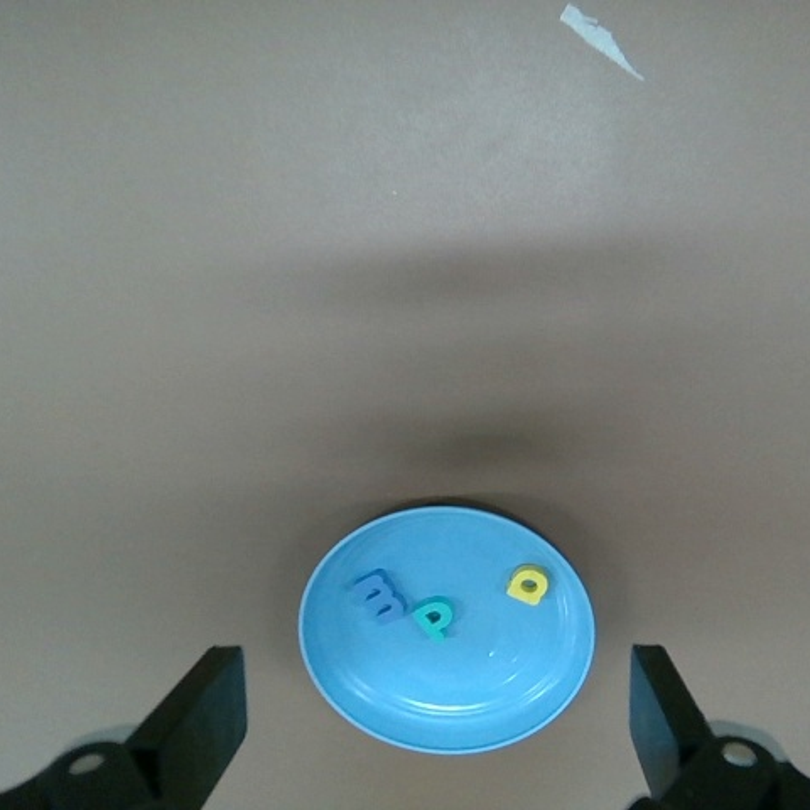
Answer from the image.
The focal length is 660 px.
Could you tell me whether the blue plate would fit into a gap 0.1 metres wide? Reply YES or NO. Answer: NO.
